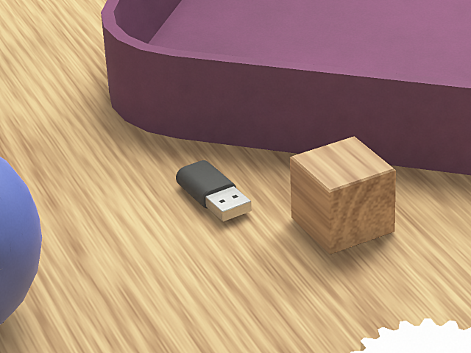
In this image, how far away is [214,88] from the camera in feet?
1.808

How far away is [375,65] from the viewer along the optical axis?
0.605 meters

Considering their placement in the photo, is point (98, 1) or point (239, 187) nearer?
point (239, 187)

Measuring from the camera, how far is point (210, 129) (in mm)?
562

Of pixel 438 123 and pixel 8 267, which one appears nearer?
pixel 8 267

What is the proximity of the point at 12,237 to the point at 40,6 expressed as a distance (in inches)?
10.10

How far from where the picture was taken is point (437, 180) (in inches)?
21.07

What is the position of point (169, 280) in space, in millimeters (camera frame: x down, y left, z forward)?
(35, 22, 490)

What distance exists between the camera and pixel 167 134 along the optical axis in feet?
1.869

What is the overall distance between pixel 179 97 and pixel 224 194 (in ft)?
0.179

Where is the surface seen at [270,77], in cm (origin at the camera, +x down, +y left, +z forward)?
(-3.6, -1.3, 54.1)

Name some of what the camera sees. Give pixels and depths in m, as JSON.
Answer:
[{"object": "plug", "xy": [213, 190], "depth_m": 0.522}]

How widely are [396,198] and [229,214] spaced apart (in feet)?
0.200

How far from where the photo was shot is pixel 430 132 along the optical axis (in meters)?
0.533

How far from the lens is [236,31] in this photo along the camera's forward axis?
637 millimetres

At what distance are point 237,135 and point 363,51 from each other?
0.086 m

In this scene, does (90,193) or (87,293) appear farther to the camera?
(90,193)

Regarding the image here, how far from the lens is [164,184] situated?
1.774 feet
